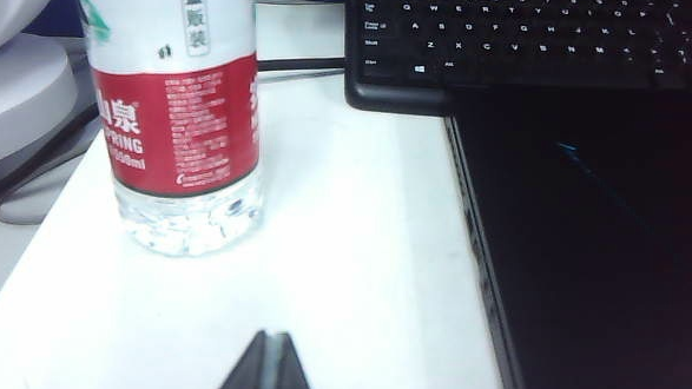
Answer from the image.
sideways alignment to the separate black keyboard at (436, 30) = 3 inches right
the separate black keyboard at (436, 30) along-axis distance ahead of gripper = 11 inches
